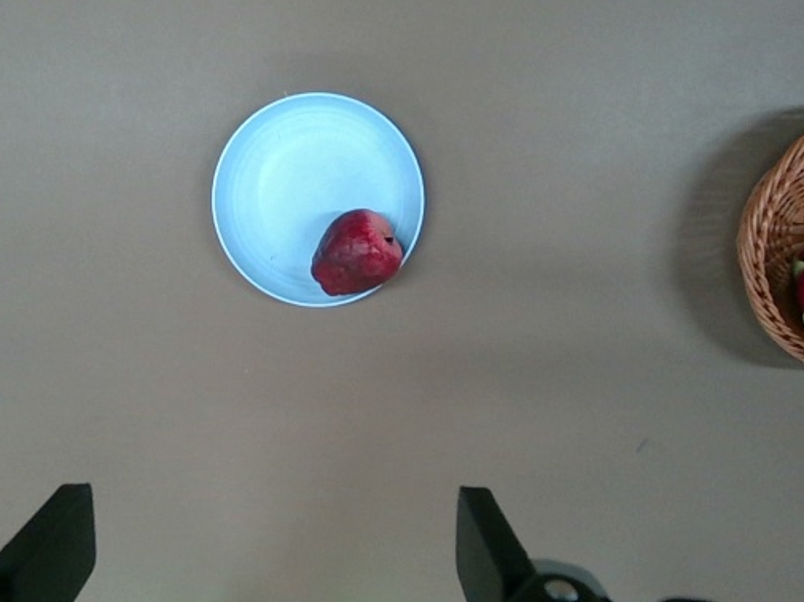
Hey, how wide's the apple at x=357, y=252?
8.3 cm
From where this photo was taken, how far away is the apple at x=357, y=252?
54.0 cm
